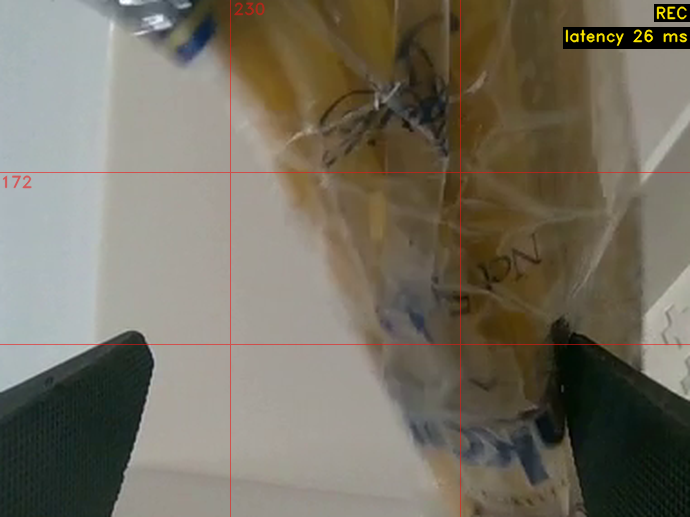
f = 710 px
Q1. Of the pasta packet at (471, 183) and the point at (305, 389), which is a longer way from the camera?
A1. The point at (305, 389), I'd say.

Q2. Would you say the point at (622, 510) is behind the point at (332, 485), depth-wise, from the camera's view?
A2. no

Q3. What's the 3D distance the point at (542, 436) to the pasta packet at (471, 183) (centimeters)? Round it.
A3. Somewhere around 6 cm.

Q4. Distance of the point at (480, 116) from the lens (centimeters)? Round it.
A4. Somewhere near 10 cm.

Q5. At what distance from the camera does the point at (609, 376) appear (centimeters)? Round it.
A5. Estimated at 11 cm.

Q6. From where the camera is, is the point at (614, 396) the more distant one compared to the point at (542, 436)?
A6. no

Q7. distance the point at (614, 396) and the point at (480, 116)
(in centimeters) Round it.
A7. ~5 cm

